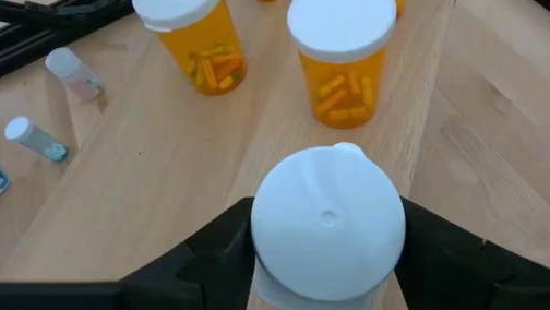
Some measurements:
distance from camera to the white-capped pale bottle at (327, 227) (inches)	3.4
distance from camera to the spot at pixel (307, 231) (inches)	3.4
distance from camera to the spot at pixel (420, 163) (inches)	12.8
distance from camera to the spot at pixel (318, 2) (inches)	5.8
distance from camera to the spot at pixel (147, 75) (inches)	9.4
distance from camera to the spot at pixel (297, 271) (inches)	3.3
